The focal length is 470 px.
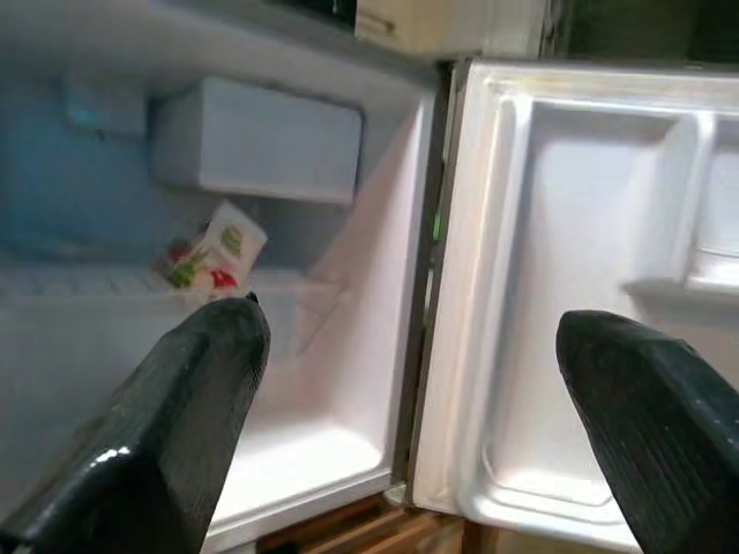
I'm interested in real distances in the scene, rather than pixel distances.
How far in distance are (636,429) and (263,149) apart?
1.482ft

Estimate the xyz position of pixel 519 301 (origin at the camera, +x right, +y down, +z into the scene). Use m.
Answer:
(0.142, 0.024, 0.457)

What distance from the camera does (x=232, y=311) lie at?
0.289 feet

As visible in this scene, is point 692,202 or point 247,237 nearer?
point 692,202

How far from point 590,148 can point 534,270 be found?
12.1 centimetres

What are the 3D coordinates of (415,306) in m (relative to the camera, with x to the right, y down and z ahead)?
(0.045, 0.031, 0.506)

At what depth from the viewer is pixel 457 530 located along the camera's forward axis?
57.4 cm

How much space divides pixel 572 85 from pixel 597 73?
0.068 feet

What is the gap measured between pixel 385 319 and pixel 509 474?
0.203m

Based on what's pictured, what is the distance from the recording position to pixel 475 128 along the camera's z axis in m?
0.432

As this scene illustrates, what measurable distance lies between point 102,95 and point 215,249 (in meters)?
0.219

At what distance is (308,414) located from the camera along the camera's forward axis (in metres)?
0.611

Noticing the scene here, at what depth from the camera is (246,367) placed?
0.089 metres

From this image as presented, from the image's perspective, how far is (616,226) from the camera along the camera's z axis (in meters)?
0.426

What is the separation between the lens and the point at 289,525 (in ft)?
1.480

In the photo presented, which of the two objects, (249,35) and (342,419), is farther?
(342,419)

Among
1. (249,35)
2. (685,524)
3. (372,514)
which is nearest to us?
(685,524)

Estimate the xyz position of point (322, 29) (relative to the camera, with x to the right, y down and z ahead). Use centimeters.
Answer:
(-4.1, -20.3, 38.3)

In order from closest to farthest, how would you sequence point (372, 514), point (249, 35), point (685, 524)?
point (685, 524) → point (249, 35) → point (372, 514)

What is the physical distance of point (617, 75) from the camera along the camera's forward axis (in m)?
0.385

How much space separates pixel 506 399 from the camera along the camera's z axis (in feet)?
1.560

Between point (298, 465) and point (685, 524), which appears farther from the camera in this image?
point (298, 465)

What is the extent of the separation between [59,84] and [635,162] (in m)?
0.586
